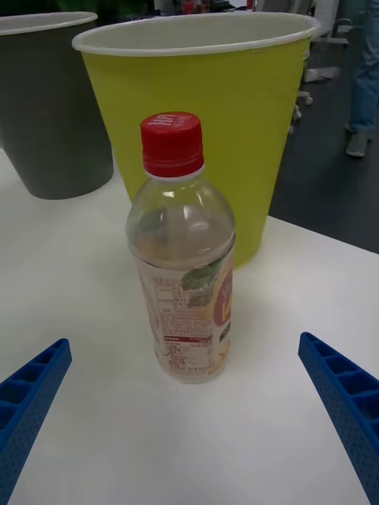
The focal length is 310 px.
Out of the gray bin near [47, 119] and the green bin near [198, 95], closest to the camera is the green bin.
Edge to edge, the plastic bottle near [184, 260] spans 6.2 centimetres.
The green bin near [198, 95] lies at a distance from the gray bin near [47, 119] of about 28.9 centimetres.
